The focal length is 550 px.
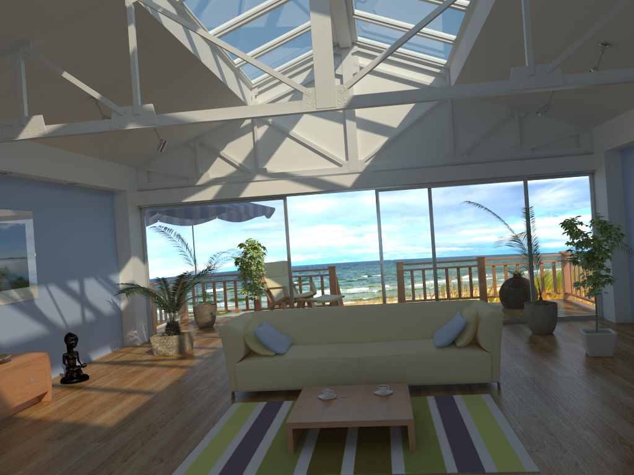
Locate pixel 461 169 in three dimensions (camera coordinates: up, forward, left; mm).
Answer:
(935, 7500, -1975)

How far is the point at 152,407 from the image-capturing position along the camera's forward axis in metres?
4.69

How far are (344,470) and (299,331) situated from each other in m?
2.24

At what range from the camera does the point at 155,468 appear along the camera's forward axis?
3.40 m

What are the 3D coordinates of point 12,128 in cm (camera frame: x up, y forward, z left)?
(80, 407, 226)

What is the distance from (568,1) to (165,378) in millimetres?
5044

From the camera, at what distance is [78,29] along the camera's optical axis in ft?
13.8

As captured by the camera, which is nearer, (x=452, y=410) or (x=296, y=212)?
(x=452, y=410)

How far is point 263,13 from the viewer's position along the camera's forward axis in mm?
5859

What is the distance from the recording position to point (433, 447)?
3.40 m

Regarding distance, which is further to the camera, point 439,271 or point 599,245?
point 439,271

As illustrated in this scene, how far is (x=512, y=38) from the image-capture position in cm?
526

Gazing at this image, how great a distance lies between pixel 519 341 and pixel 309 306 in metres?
3.13

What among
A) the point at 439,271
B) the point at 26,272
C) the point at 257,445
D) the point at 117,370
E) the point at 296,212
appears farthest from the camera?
the point at 296,212

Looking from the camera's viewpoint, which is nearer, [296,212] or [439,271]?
[439,271]

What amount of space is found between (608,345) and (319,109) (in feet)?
12.2

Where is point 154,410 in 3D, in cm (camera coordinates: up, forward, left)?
(-146, 462, 137)

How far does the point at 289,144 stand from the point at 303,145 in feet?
0.65

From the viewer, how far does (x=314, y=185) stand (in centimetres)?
774

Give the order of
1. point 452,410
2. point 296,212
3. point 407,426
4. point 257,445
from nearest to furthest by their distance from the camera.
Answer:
point 407,426 → point 257,445 → point 452,410 → point 296,212

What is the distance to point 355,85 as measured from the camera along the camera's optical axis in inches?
306

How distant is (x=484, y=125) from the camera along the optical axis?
7.56 meters

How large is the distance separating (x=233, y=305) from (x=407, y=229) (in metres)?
2.75
